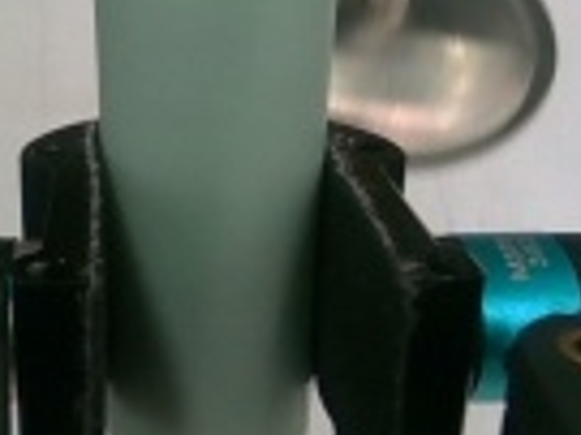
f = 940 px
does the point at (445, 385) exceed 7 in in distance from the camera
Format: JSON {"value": false}
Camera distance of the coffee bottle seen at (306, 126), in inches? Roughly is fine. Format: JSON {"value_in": null}
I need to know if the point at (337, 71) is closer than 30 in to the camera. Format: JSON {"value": true}
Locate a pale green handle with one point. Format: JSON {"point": [208, 19]}
